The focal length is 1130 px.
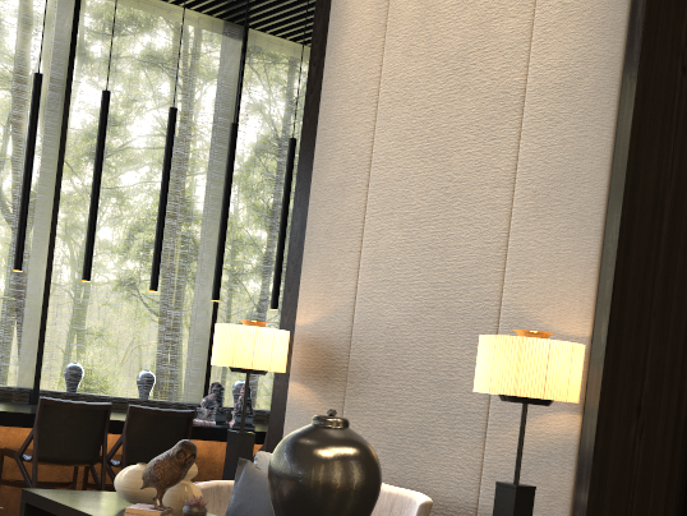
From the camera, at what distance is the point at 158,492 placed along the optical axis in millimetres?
3885

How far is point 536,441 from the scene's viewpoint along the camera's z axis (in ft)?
14.5

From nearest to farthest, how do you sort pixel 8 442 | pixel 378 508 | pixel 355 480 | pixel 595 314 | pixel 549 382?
pixel 355 480
pixel 549 382
pixel 595 314
pixel 378 508
pixel 8 442

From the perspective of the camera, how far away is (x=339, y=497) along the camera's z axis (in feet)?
9.48

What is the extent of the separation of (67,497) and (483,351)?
5.61 feet

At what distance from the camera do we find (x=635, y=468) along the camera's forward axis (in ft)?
14.1

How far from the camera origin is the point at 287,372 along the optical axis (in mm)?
5807

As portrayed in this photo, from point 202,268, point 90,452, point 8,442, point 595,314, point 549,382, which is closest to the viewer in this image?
point 549,382

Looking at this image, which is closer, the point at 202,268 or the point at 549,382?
the point at 549,382

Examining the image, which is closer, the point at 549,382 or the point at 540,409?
the point at 549,382

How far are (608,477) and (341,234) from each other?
6.41 feet

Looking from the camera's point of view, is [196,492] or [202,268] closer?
[196,492]

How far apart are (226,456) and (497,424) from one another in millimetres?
1581

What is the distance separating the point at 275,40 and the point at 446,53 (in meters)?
4.87

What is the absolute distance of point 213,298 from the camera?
799 cm

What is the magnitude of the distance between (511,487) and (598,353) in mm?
604

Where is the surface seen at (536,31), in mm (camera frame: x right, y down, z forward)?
(772, -902, 4789)

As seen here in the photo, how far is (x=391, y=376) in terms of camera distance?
16.9ft

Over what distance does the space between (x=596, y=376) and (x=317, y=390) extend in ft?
5.68

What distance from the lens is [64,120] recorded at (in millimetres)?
8598

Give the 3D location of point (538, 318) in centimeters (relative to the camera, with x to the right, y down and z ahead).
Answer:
(76, 24, 451)

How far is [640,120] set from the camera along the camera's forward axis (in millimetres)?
4321

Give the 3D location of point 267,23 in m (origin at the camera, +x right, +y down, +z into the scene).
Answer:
(-0.63, -1.89, 9.47)
